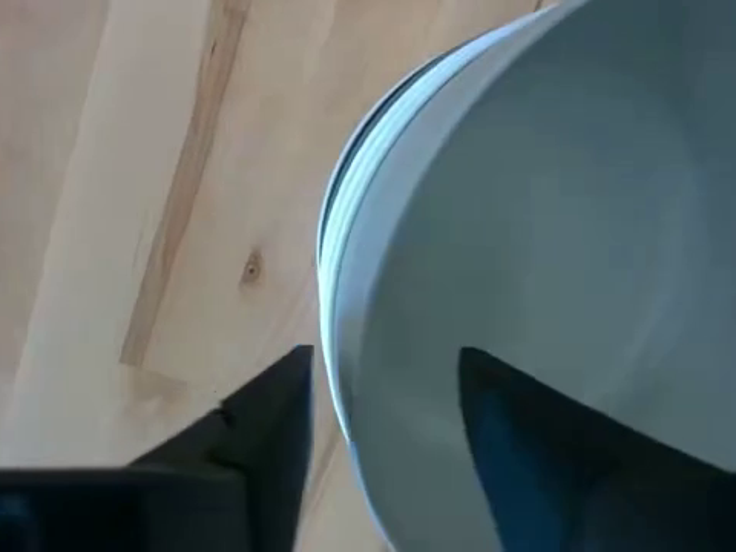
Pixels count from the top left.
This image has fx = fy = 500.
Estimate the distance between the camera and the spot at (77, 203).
22.0 centimetres
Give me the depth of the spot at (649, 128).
16.0 centimetres
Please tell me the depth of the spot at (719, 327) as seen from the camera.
17.6 centimetres
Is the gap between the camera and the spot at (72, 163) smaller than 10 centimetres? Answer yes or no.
no
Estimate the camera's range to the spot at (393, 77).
23.0 centimetres
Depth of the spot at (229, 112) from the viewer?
22.2 centimetres
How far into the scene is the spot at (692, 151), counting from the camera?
16.2 centimetres
